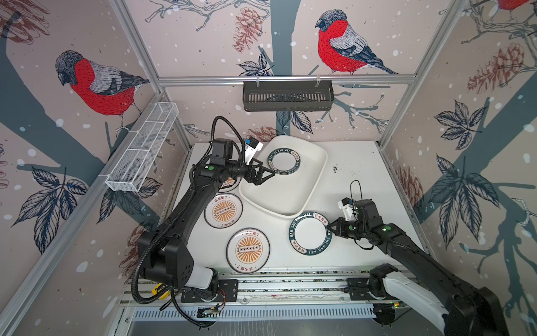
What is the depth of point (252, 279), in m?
0.783
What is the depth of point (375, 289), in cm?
66.1
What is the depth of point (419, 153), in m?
0.939
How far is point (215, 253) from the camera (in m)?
0.827
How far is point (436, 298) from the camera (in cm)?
50.6
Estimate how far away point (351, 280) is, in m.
0.762
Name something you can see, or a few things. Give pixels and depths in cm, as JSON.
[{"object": "black hanging wire basket", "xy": [269, 97], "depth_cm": 107.0}]
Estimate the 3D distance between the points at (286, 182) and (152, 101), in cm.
73.8
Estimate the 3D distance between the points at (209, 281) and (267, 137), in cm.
82.2
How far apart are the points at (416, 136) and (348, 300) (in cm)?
77.3
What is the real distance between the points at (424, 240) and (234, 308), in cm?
85.6
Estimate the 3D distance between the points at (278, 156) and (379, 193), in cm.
55.5
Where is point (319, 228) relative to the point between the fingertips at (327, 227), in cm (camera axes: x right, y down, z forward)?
-3.0, 0.8, 0.8
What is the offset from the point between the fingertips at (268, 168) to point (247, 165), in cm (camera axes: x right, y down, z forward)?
-6.8, -1.3, -7.7
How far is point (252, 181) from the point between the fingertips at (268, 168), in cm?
10.5
